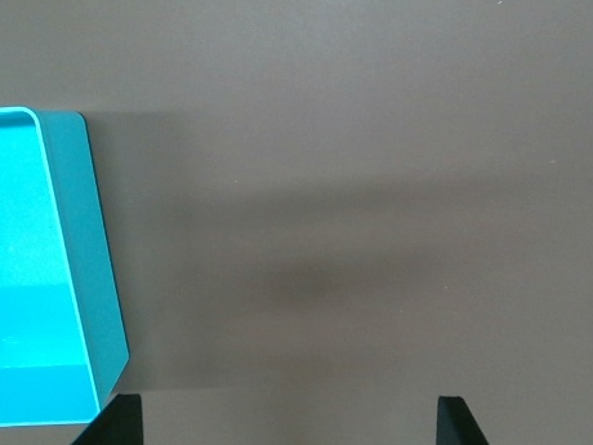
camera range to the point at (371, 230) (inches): 21.7
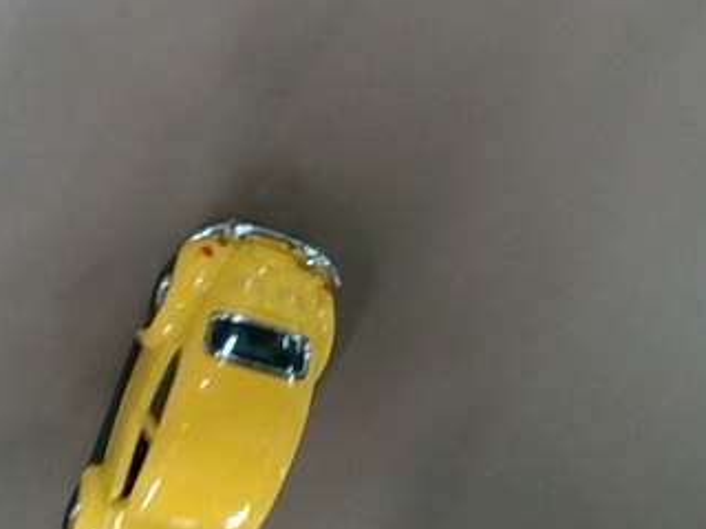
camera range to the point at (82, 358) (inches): 8.5
